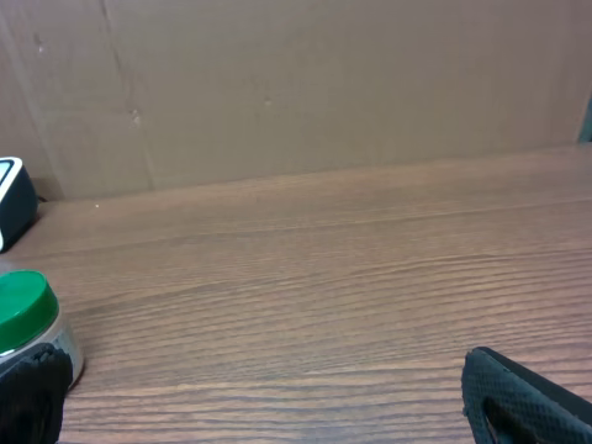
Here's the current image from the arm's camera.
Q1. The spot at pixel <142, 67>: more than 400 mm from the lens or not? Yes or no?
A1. Yes

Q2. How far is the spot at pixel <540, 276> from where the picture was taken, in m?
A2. Roughly 0.374 m

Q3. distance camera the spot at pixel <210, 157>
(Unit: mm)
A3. Roughly 603 mm

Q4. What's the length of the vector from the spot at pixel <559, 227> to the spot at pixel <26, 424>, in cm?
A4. Roughly 49.6 cm

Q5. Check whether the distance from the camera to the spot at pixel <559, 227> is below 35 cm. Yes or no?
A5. No

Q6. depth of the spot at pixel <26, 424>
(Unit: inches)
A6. Roughly 2.9 in

